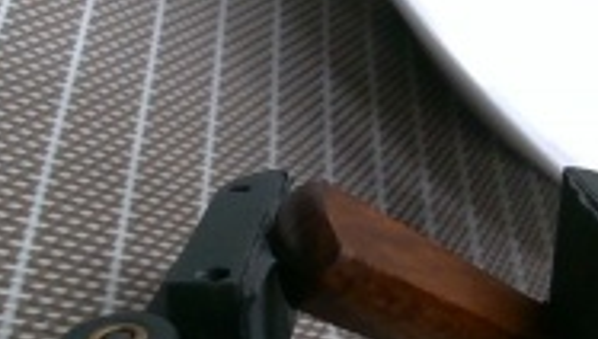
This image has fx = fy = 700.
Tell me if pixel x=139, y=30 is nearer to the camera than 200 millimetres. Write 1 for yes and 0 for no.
1

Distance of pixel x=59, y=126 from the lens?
About 118 millimetres

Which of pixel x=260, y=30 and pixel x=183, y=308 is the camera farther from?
Pixel x=260, y=30

